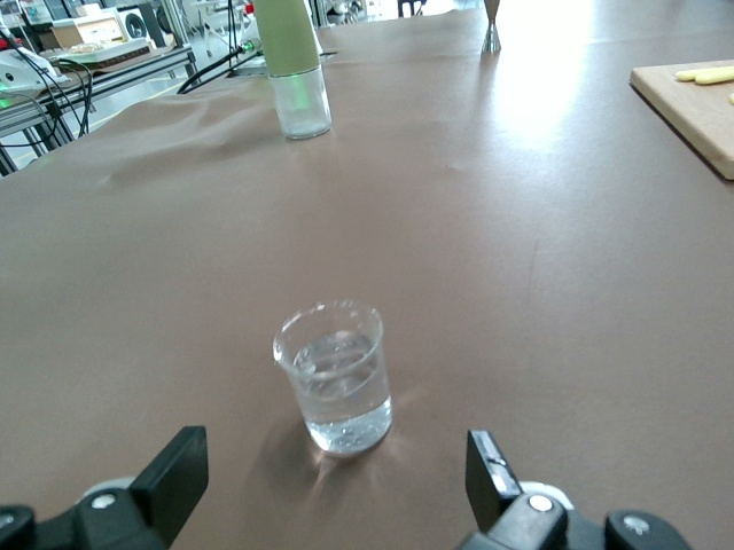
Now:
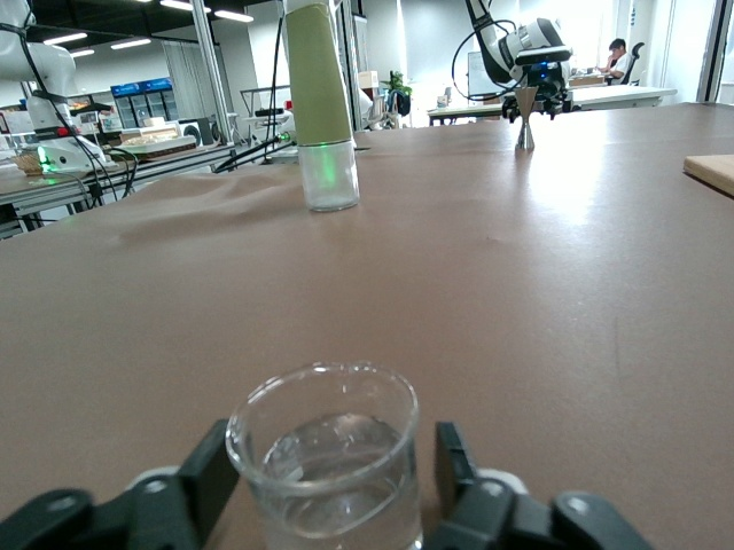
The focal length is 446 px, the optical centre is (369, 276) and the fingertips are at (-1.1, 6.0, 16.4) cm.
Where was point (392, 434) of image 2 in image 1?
[369, 342]
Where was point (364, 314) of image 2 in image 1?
[344, 248]
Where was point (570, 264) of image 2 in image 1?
[512, 191]
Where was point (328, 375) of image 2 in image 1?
[327, 309]
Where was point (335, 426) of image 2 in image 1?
[334, 339]
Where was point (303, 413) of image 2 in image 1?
[313, 333]
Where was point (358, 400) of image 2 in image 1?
[347, 323]
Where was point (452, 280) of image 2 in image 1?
[415, 211]
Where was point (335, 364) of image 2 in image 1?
[331, 302]
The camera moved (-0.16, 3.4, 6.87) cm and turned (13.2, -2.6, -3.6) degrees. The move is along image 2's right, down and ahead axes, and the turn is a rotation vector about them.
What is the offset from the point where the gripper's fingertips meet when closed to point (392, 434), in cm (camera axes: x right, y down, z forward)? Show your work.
Same point in image 1: (369, 342)
Lens distortion: small, but the parallax is too slight for a reliable depth
Depth by eye ≈ 14.5 cm
Right of the camera = (x - centre x) * depth / focal length = (392 - 369) * 14.5 / 446 = 0.7 cm
Down from the camera = (y - centre y) * depth / focal length = (434 - 276) * 14.5 / 446 = 5.1 cm
Offset = (right, down, depth) - fingertips = (0.7, 5.1, 14.5) - (-1.1, 6.0, 16.4) = (1.8, -0.9, -1.9) cm
If I closed now, would that point be between the fingertips? yes
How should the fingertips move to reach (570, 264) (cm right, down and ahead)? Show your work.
Same point in image 1: (512, 191)
Lens distortion: small
Corrected for the turn = (512, 191) rotated by (-13.2, 2.6, 3.6) degrees = (534, 304)
Disparity in y = 304 - 264 = 40 px
Pixels from centre = 304 - 276 = 28 px
Depth = (focal length * move down - pixels from centre * move ahead) / disparity = (446 * 3.4 - 28 * 6.87) / 40 = (1516.4 - 192.36) / 40 = 1324.04 / 40 = 33.1 cm
Right of the camera ≈ 15.1 cm
Down from the camera ≈ -1.0 cm
Offset = (right, down, depth) - fingertips = (15.1, -1.0, 33.1) - (-1.1, 6.0, 16.4) = (16.2, -7.0, 16.7) cm
If I closed now, would that point be between the fingertips? no
